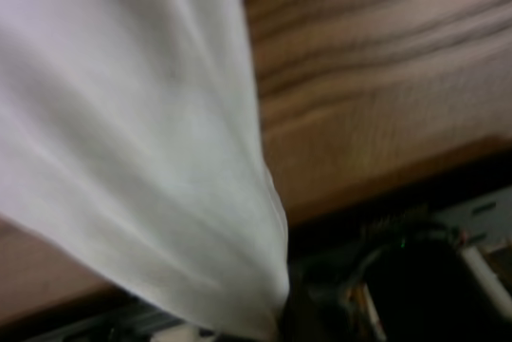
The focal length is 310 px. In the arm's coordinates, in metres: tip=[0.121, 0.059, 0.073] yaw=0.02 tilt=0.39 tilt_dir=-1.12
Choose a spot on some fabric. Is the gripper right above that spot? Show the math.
Fabric: at (124, 169)
Going straight down, the gripper lands at: (252, 121)
Offset right in the image ≈ -0.066 m
Offset up in the image ≈ -0.018 m
Image right, in the arm's axes = (cos(yaw), sin(yaw)) = (cos(0.02), sin(0.02)) = (1.000, 0.020)
Image up, in the arm's axes = (-sin(yaw), cos(yaw)) = (-0.020, 1.000)
Move = offset right × image right + offset up × image up = -0.066 × (1.000, 0.020) + (-0.018) × (-0.020, 1.000) = (-0.066, -0.019) m
Goal = tip + move = (0.121, 0.059) + (-0.066, -0.019) = (0.055, 0.040) m
Length of the move = √((-0.066)² + (-0.019)²) = 0.069 m
Lined up (within 0.02 m)? 0.069 ≥ 0.02, so no
